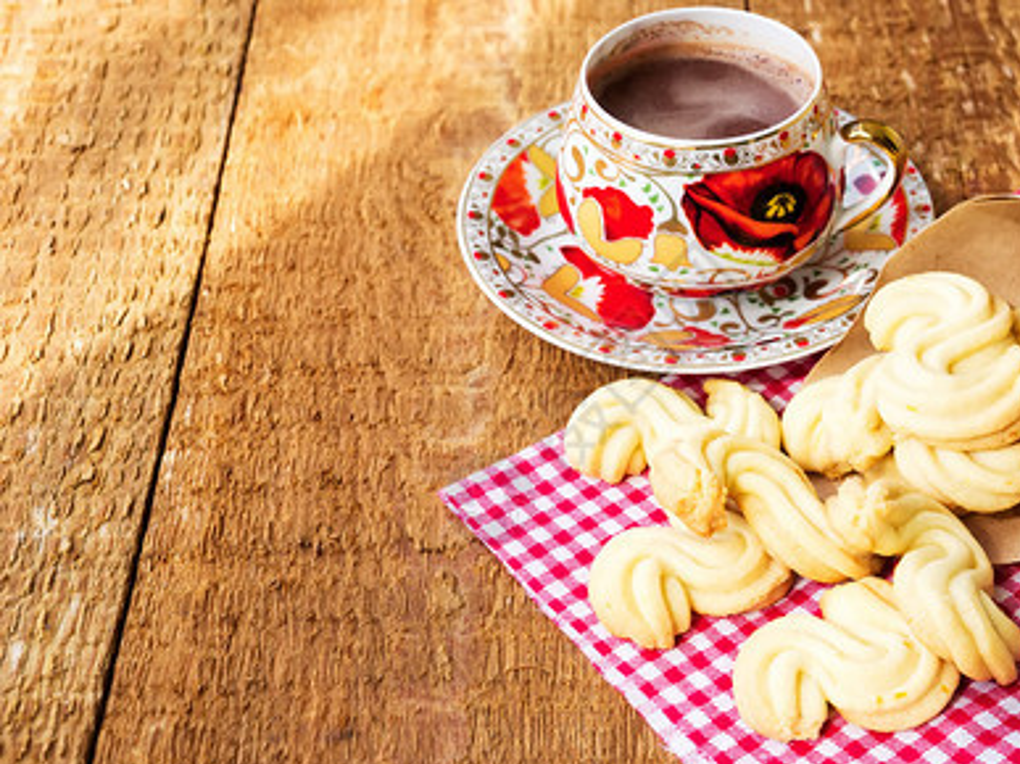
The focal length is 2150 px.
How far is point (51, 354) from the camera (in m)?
0.67
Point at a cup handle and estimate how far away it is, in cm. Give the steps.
Location: (884, 151)
Edges: (863, 219), (881, 125)
Size in pixels = sqrt((881 - 863)**2 + (219 - 125)**2) = 96 px
Real size ~ 3.0 cm
Depth = focal length * real size / size in pixels = 2150 * 3.0 / 96 = 67.2 cm
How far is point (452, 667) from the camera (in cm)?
57.8
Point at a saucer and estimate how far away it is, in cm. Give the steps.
Location: (660, 320)
Edges: (459, 241), (865, 293)
Size in pixels = sqrt((865 - 459)**2 + (293 - 241)**2) = 409 px
Real size ~ 12.8 cm
Depth = focal length * real size / size in pixels = 2150 * 12.8 / 409 = 67.3 cm
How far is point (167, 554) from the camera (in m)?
0.61
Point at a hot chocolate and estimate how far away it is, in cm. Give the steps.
Location: (699, 90)
Edges: (591, 88), (810, 93)
Size in pixels = sqrt((810 - 591)**2 + (93 - 88)**2) = 219 px
Real size ~ 6.9 cm
Depth = focal length * real size / size in pixels = 2150 * 6.9 / 219 = 67.7 cm
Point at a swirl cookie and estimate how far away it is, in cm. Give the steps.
Location: (760, 501)
Edges: (657, 446), (873, 567)
Size in pixels = sqrt((873 - 657)**2 + (567 - 446)**2) = 248 px
Real size ~ 6.7 cm
Depth = focal length * real size / size in pixels = 2150 * 6.7 / 248 = 58.1 cm
